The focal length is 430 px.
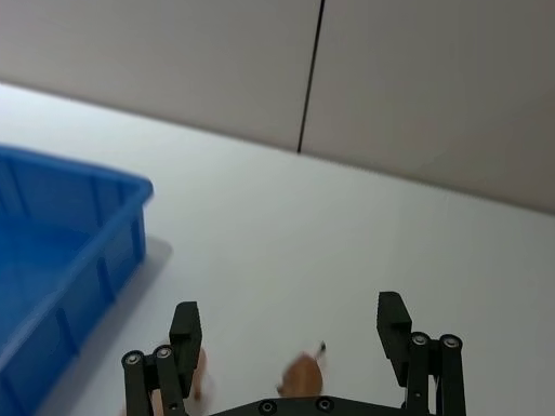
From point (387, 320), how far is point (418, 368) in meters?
0.023

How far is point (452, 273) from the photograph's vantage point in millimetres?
390

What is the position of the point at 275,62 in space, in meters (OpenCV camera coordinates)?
(-0.002, -0.168, 0.487)

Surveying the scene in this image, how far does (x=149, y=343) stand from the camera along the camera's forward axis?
301mm

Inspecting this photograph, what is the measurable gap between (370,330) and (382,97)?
0.871ft

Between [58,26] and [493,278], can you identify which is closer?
[493,278]

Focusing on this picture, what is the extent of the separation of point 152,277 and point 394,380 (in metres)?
0.202

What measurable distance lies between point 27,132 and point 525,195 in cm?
58.8

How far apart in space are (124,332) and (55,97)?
41.1cm

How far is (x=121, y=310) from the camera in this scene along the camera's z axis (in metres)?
0.320

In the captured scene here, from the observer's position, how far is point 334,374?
29.8 cm

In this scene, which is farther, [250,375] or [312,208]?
[312,208]

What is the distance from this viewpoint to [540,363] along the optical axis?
32.0 centimetres

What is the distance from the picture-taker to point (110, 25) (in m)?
0.517

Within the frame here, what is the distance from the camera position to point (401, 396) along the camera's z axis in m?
0.289

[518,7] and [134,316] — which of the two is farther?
[518,7]

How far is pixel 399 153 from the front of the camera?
0.507 metres

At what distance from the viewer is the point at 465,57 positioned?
0.426 meters

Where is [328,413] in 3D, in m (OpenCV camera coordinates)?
(0.013, 0.053, 0.109)

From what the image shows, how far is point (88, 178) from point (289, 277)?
18.3 cm

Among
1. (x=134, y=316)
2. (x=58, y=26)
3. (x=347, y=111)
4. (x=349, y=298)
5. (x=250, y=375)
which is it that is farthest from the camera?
(x=58, y=26)

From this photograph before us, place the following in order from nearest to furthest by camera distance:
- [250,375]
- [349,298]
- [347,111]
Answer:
[250,375]
[349,298]
[347,111]

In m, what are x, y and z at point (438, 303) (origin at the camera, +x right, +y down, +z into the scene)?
(0.136, 0.080, 0.360)
